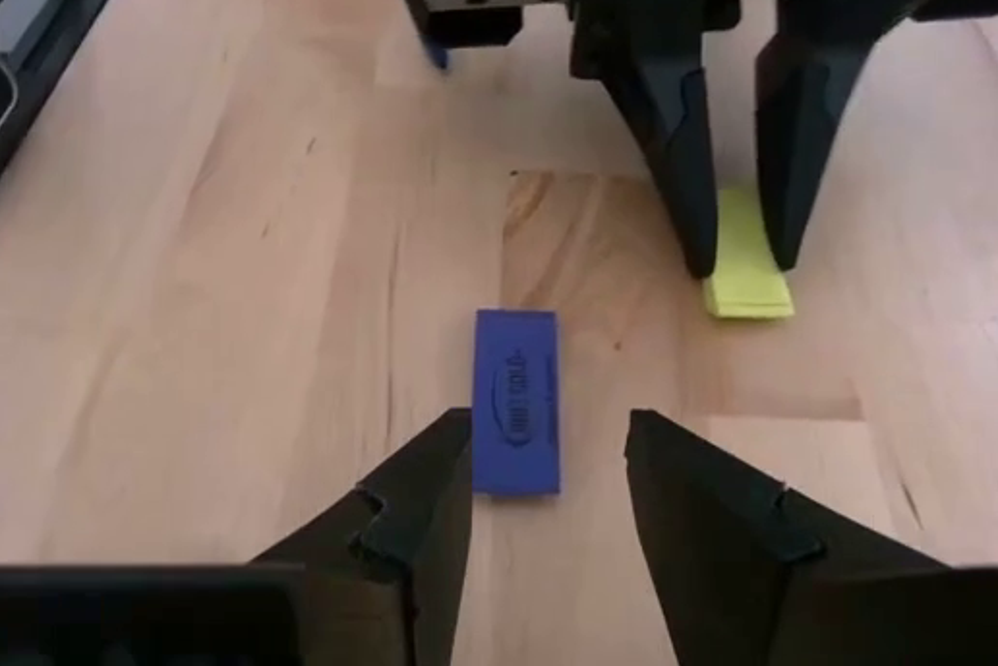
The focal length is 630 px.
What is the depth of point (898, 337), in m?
0.17
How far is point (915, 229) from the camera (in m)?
0.19
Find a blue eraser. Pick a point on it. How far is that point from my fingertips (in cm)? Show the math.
Where the fingertips would meet: pixel (559, 432), depth ≈ 10.9 cm
Blue eraser: pixel (517, 333), depth ≈ 15.7 cm
Ahead = object depth - fingertip depth = 15.7 - 10.9 = 4.8 cm
Right of the fingertips ≈ -0.6 cm
Down from the fingertips ≈ -1.6 cm
Distance = sqrt(ahead^2 + right^2 + down^2) = sqrt(4.8^2 + (-0.6)^2 + (-1.6)^2) = 5.1 cm
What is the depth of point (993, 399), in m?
0.16
